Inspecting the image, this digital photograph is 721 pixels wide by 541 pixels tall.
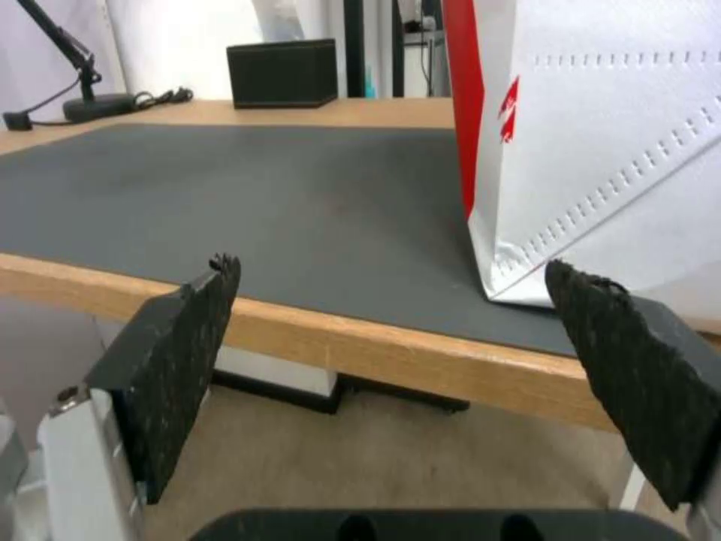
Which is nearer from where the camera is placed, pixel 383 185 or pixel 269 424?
pixel 383 185

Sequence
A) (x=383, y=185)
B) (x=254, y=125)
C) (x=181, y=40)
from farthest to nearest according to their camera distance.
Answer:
1. (x=181, y=40)
2. (x=254, y=125)
3. (x=383, y=185)

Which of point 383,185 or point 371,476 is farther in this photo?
point 371,476

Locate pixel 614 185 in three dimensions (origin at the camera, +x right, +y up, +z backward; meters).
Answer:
(0.128, 0.032, -0.182)

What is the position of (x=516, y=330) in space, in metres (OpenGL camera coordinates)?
(0.091, -0.027, -0.213)

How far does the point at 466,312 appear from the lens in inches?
8.92

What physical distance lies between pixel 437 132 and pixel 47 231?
47.2 cm

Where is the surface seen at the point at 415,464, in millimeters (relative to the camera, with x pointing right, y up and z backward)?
(157, -420, -1053)

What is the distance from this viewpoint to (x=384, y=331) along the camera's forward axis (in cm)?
22.3

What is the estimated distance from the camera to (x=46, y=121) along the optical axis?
32.59 inches

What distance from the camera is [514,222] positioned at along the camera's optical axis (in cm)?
20.9

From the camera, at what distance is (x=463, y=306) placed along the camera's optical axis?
230 mm

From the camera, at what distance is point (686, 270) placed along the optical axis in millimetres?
180

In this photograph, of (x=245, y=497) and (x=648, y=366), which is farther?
(x=245, y=497)

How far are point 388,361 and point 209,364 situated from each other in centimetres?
13.9

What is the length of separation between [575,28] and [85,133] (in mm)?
817

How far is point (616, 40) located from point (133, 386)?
0.693 ft

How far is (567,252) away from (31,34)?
139.5 cm

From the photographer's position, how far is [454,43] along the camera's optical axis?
22.8cm

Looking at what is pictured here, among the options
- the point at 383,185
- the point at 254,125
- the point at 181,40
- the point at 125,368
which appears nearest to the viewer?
the point at 125,368

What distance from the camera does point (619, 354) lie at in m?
0.09

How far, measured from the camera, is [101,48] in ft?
3.13

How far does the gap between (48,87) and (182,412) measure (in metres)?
1.36
